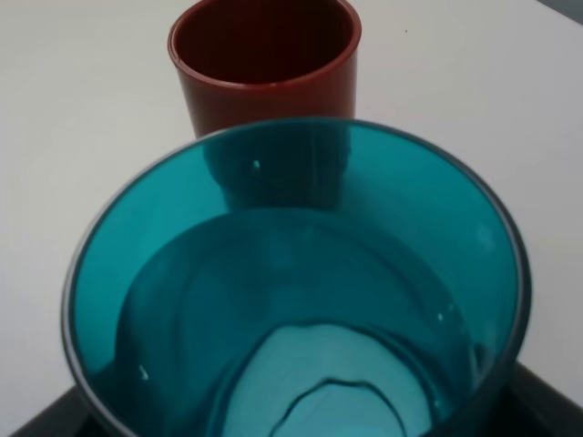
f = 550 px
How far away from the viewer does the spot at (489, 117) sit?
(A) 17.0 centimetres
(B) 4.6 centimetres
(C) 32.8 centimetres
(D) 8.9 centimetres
(C)

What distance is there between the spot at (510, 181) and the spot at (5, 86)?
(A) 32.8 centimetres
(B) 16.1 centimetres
(A)

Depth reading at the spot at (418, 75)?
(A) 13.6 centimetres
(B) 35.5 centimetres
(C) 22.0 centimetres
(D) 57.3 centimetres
(B)

